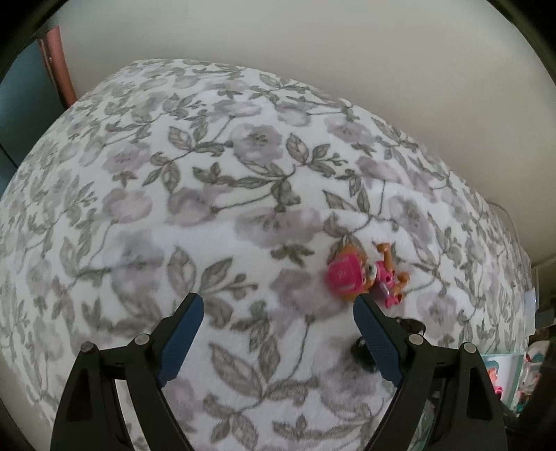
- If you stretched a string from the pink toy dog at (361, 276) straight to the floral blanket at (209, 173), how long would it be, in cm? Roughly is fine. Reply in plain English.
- The pink toy dog at (361, 276) and the floral blanket at (209, 173) sit about 17cm from each other.
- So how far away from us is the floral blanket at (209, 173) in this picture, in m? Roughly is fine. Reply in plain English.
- Looking through the camera, the floral blanket at (209, 173) is about 0.21m away.
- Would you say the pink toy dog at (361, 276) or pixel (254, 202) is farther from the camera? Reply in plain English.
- In terms of distance to the camera, between the pink toy dog at (361, 276) and pixel (254, 202) the larger belongs to pixel (254, 202).
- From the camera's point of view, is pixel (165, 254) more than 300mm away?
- no
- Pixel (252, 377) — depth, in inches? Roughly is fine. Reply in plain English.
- Pixel (252, 377) is at a depth of 6in.
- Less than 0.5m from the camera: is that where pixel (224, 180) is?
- yes
